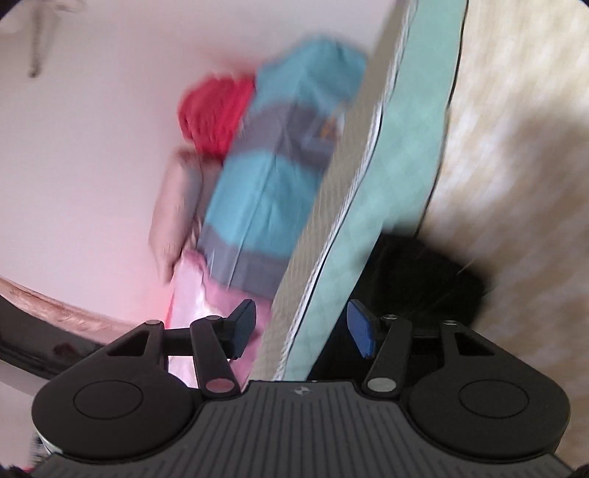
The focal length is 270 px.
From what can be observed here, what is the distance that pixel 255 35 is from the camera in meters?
0.810

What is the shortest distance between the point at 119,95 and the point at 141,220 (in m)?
0.627

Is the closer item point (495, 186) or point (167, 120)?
point (495, 186)

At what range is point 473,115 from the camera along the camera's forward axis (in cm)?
15.5

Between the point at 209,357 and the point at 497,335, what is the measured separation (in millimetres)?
143

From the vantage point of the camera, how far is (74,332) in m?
1.142

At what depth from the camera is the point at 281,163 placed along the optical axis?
29.01 inches

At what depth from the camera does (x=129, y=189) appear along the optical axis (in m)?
1.126

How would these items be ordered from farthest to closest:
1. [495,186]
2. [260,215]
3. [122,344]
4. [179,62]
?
[179,62] → [260,215] → [495,186] → [122,344]

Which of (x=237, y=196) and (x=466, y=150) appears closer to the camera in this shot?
(x=466, y=150)

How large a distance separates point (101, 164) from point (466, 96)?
54.94 inches

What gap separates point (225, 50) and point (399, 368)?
129.7 cm

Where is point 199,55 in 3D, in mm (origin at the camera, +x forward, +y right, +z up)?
(1034, -482, 874)

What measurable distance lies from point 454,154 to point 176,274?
3.556ft

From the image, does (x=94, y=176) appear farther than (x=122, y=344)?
Yes

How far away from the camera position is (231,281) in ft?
2.490

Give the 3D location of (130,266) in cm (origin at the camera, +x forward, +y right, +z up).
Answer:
(124.2, -89.3, -14.4)

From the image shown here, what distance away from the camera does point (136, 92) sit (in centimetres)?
97.6

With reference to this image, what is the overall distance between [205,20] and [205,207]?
2.533 ft

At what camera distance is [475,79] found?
0.154 metres

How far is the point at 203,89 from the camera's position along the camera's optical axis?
1.033 meters

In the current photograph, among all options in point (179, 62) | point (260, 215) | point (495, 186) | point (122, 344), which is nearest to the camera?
point (122, 344)

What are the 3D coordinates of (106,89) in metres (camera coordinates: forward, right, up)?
(0.896, -0.902, 0.691)
